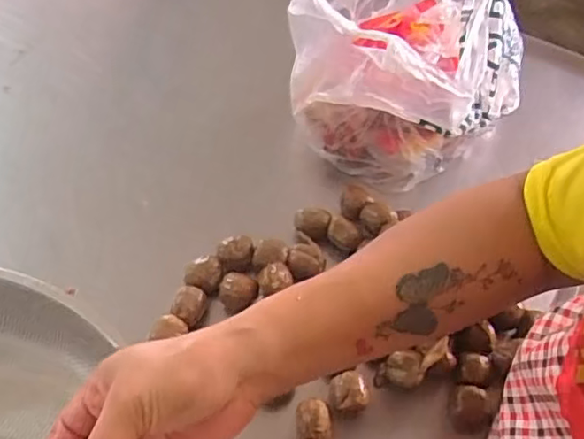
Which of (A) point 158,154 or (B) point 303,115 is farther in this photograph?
(A) point 158,154

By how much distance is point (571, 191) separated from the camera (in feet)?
1.107

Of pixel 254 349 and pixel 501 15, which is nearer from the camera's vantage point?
pixel 254 349

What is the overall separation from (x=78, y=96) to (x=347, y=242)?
14.53 inches

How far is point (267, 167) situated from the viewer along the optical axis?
684 mm

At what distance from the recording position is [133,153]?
2.259ft

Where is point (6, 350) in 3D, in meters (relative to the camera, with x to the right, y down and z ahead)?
(-0.228, 0.104, 0.502)

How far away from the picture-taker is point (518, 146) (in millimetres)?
683

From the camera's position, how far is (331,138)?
0.629 meters

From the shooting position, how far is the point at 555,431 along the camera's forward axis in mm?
276

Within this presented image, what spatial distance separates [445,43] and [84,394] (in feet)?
1.520

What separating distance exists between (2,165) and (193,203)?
0.205 meters

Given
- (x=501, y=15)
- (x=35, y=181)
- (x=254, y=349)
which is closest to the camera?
(x=254, y=349)

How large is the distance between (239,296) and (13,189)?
0.284 meters

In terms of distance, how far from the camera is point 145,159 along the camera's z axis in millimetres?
689

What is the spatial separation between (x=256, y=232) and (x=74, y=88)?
0.280 m

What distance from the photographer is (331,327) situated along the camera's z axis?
34.4cm

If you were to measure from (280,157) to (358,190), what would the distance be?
0.119 m

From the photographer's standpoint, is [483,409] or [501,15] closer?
[483,409]

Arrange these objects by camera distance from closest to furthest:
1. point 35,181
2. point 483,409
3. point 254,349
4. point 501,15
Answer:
point 254,349
point 483,409
point 501,15
point 35,181

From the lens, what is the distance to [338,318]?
0.345 metres

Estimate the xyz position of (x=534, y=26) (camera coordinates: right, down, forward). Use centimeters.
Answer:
(89.2, -70.7, 212.1)

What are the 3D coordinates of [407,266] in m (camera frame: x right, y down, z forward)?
(0.070, 0.028, 0.358)
